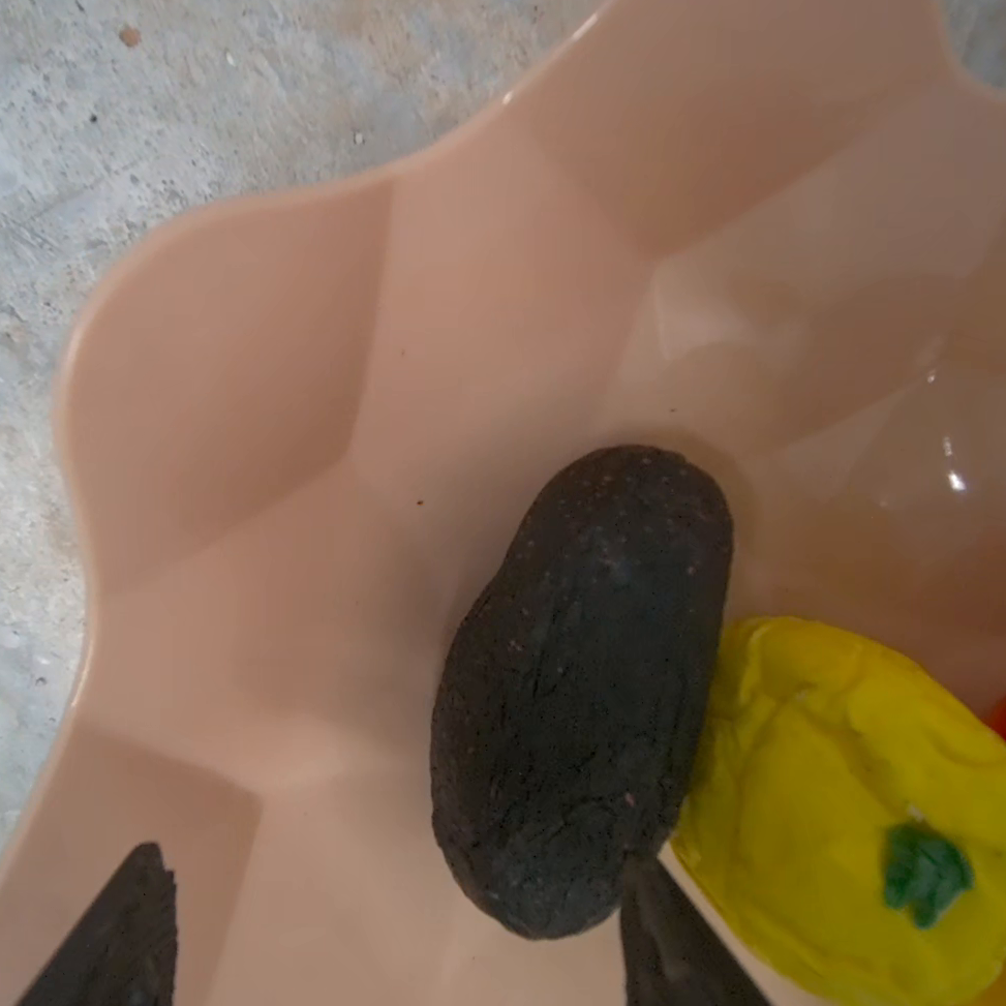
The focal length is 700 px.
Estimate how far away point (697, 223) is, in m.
0.13
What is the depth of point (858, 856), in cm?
11.6
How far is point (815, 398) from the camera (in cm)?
14.8
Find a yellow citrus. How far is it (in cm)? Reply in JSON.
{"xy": [862, 820], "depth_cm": 11.6}
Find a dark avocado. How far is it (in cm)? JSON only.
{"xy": [583, 691], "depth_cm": 12.2}
